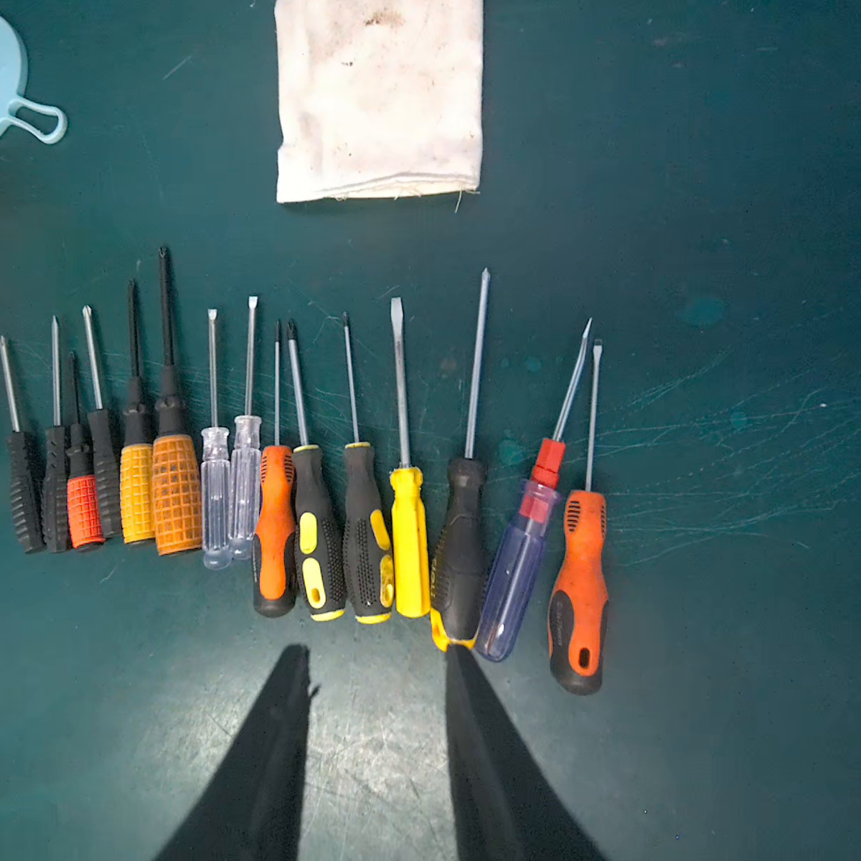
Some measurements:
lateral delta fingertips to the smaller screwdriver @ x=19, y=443 23.4 centimetres left
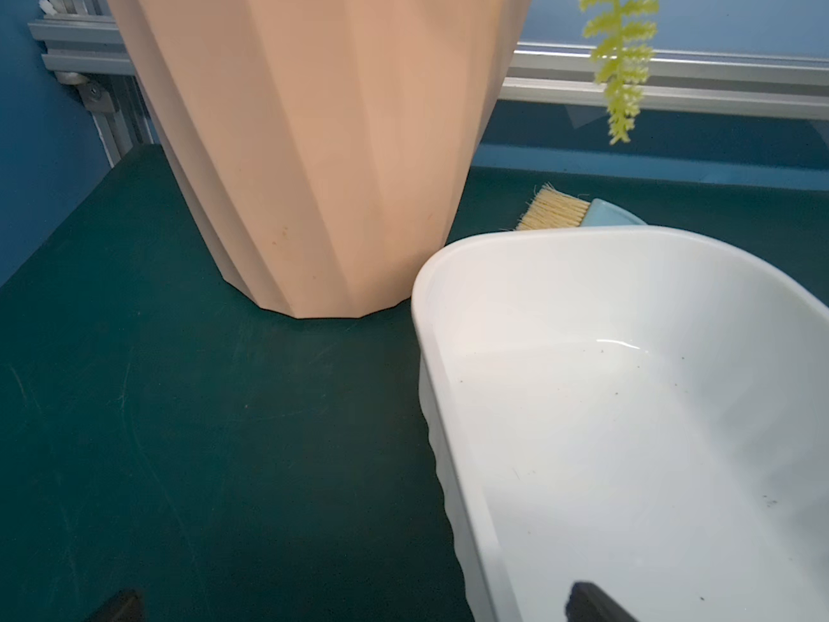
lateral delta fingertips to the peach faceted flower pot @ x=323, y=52 1.2 centimetres left
